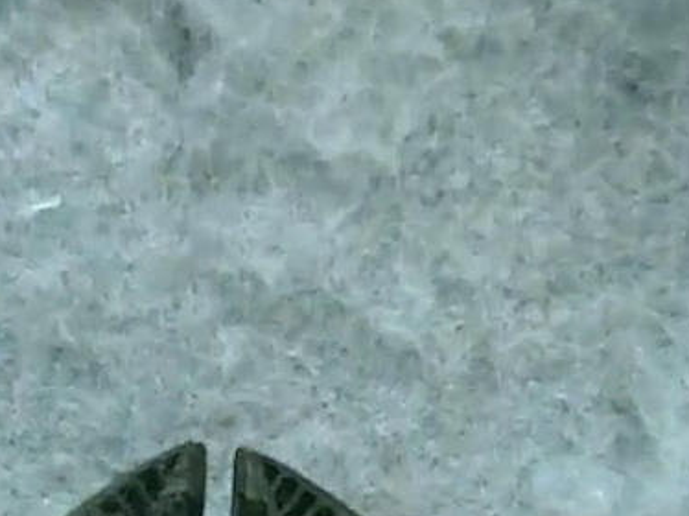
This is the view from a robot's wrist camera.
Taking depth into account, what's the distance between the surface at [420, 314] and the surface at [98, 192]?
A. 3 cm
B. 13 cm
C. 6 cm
C
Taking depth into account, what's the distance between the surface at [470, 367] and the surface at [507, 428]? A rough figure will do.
1 cm.
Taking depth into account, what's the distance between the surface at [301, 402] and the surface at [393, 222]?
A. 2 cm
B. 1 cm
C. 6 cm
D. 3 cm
D
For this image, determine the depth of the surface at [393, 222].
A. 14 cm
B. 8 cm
A
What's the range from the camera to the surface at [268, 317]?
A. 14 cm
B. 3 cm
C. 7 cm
A
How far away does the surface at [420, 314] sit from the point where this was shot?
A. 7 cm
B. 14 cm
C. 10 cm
B
